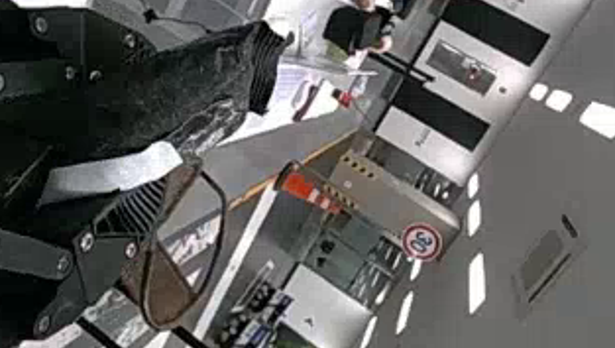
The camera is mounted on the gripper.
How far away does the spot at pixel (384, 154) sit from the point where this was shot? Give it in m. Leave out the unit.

7.97

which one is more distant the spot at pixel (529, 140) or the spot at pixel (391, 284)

spot at pixel (391, 284)

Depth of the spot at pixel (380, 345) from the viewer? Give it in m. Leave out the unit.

8.18

